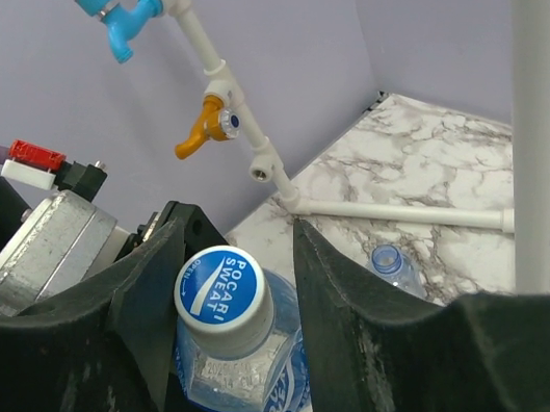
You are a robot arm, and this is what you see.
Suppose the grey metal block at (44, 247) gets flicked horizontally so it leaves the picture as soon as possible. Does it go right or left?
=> left
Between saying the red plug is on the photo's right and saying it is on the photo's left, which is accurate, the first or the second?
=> the second
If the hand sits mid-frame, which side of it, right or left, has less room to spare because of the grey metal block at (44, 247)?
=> left
